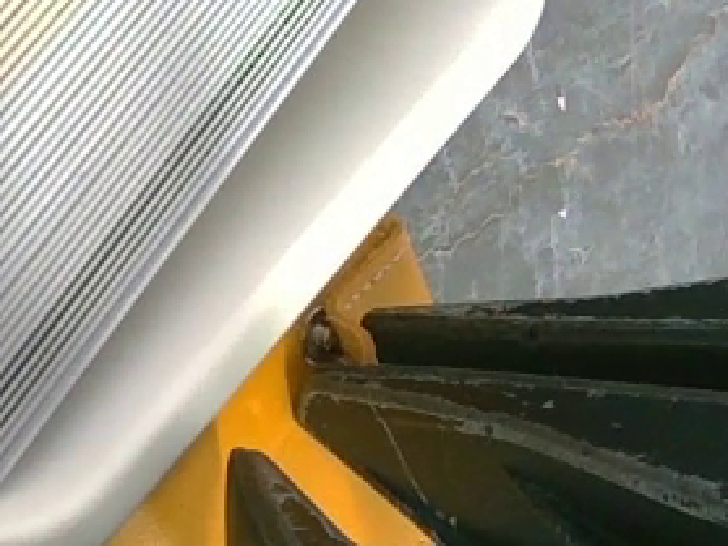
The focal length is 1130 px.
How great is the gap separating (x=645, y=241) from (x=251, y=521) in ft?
0.645

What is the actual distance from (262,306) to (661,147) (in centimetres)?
21.7

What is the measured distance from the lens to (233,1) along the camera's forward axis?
0.098 meters

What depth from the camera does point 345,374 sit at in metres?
0.164

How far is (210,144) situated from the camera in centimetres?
9.7

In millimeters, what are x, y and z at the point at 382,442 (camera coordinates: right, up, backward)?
(2, -23, -159)

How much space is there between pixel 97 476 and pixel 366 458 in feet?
0.267

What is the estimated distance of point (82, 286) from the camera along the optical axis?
0.286 ft

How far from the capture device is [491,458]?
14.4 cm

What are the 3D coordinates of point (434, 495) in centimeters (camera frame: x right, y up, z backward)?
(0.9, -3.0, -15.8)

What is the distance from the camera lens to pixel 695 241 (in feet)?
1.047

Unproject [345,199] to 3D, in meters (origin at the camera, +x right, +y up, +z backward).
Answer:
(-0.002, 0.007, -0.105)

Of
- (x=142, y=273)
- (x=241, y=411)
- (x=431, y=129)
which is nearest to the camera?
(x=142, y=273)

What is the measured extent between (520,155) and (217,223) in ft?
0.503

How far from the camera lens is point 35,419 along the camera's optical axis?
0.277 ft

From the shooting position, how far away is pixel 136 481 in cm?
8.8

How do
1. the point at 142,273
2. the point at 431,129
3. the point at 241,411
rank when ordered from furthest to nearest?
the point at 241,411 → the point at 431,129 → the point at 142,273

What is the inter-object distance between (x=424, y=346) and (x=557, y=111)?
0.106 metres

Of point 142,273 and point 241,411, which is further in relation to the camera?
point 241,411

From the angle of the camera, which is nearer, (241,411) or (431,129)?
(431,129)

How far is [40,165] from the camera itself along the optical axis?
8.3cm
